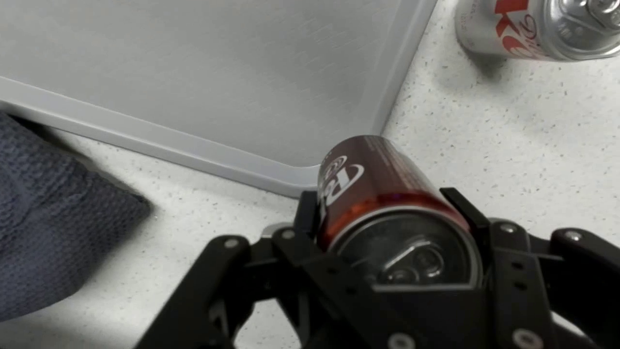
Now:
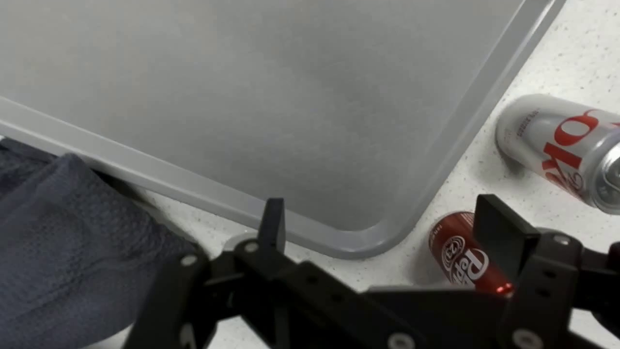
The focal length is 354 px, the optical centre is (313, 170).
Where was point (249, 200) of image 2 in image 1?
[186, 139]
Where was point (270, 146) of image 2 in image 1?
[198, 73]
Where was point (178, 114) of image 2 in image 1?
[94, 46]
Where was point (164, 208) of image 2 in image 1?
[101, 160]
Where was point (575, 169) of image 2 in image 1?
[525, 11]
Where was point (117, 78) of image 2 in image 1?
[24, 13]
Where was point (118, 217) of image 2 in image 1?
[27, 153]
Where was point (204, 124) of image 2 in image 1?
[123, 55]
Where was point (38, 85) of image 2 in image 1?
out of view
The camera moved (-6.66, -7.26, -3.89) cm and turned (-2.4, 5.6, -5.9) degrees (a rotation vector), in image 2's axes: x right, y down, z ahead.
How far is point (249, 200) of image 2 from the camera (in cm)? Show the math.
Match in image 1: (186, 139)
Lens distortion: small
Corrected for the turn = (186, 139) rotated by (2.4, -5.6, 5.9) degrees = (150, 107)
Parallax in x = 150 - 249 = -99 px
Pixels from centre = 150 - 313 = -163 px
Depth = (focal length * move right - pixels from centre * move ahead) / parallax = (354 * (-6.66) - (-163) * (-3.89)) / (-99) = (-2357.64 - 634.07) / (-99) = -2991.71 / (-99) = 30.2 cm
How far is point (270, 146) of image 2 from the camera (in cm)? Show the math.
Match in image 1: (198, 73)
Lens distortion: small
Corrected for the turn = (198, 73) rotated by (2.4, -5.6, 5.9) degrees = (169, 39)
Parallax in y = 39 - 146 = -107 px
Pixels from centre = 39 - 170 = -131 px
Depth = (focal length * move down - pixels from centre * move ahead) / parallax = (354 * (-7.26) - (-131) * (-3.89)) / (-107) = (-2570.04 - 509.59) / (-107) = -3079.63 / (-107) = 28.8 cm
